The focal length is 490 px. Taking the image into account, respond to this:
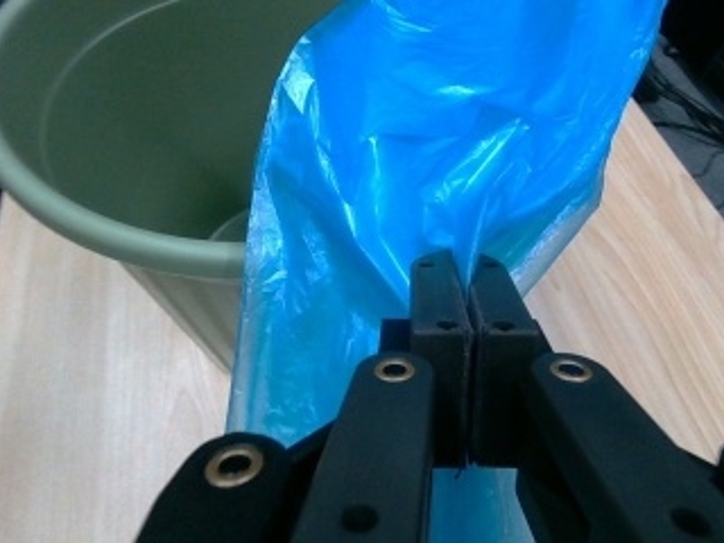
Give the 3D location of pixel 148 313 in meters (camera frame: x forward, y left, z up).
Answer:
(0.358, 0.149, -0.029)

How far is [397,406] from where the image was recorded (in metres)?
0.065

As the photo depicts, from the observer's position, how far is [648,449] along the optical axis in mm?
53

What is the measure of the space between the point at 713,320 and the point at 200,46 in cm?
41.5

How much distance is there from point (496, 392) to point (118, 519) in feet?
0.945

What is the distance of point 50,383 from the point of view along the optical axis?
12.96 inches

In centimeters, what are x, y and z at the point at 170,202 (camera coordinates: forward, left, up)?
(31.4, 11.7, 4.3)

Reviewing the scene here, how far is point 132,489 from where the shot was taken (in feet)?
0.970

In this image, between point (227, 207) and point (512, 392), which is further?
point (227, 207)

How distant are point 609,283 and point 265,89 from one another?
29.7cm

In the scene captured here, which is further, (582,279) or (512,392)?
(582,279)

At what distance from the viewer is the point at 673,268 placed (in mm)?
392

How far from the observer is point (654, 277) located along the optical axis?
387 mm

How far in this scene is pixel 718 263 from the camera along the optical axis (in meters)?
0.397

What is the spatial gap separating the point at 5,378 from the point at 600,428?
37.6 centimetres

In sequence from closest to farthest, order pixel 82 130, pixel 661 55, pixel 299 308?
pixel 299 308 < pixel 82 130 < pixel 661 55

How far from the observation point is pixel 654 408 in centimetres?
32.8
